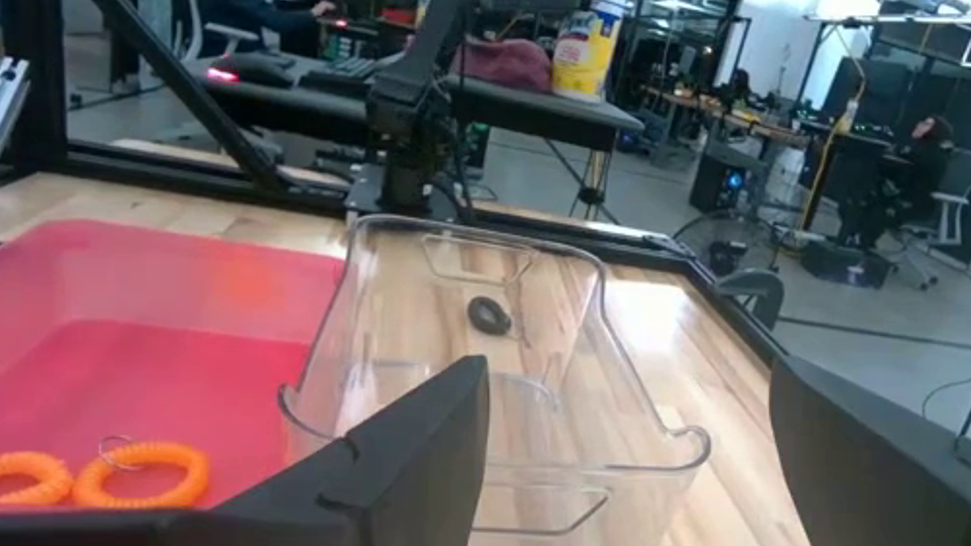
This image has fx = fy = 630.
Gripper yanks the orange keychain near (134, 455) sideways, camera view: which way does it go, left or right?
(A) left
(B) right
(B)

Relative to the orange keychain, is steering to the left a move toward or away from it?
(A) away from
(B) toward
(B)

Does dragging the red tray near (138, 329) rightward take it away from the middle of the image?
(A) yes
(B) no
(B)

